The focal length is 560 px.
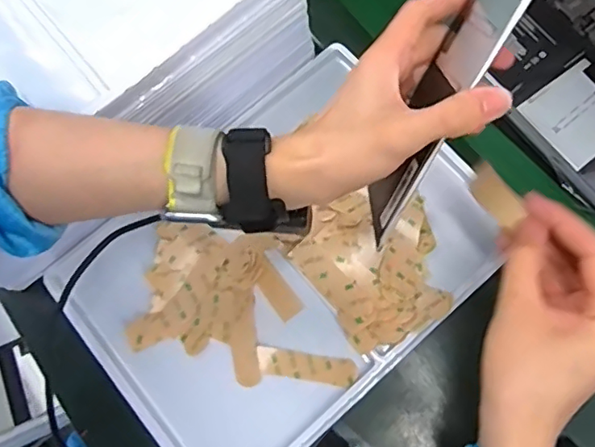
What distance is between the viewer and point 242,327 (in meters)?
0.447

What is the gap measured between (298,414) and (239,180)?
0.203 m

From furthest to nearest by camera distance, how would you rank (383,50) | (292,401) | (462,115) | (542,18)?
1. (542,18)
2. (292,401)
3. (383,50)
4. (462,115)

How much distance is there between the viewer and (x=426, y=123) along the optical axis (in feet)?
0.899

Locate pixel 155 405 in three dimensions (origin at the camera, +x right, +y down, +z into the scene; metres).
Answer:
(-0.107, 0.138, 0.444)

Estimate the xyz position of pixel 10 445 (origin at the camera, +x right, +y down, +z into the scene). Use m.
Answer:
(-0.315, 0.245, 0.661)

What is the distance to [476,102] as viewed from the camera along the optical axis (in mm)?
266

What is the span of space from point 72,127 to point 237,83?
0.535ft

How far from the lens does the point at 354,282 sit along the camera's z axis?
0.440 meters

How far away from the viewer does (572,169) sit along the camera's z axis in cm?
44.5

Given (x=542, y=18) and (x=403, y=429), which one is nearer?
(x=403, y=429)

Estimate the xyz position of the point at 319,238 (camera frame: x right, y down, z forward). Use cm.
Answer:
(1.9, 1.2, 44.5)

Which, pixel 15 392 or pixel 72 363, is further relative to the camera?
pixel 15 392

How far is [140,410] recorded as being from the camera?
0.446 m

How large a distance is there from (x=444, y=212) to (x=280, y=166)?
0.630ft

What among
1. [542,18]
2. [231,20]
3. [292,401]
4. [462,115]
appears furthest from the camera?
[542,18]

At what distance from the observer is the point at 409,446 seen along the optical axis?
0.421 meters

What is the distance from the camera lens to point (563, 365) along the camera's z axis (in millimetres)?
281

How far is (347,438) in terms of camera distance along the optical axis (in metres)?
0.428

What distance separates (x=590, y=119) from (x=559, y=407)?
0.278 m

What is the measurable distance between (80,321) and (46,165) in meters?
0.179

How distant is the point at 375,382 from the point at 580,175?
0.782 ft

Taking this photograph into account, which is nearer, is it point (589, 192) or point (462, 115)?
point (462, 115)
